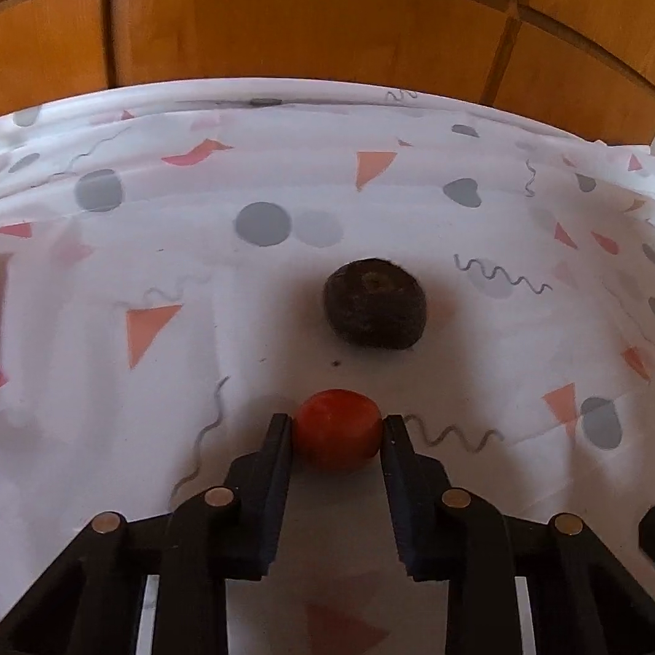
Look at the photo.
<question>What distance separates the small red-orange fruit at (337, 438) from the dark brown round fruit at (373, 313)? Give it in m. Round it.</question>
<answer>0.06m</answer>
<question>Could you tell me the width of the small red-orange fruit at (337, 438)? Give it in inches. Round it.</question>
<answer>1in</answer>
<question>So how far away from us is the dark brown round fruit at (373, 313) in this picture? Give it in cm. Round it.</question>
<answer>15cm</answer>
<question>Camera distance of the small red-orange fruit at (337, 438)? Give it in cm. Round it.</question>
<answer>11cm</answer>
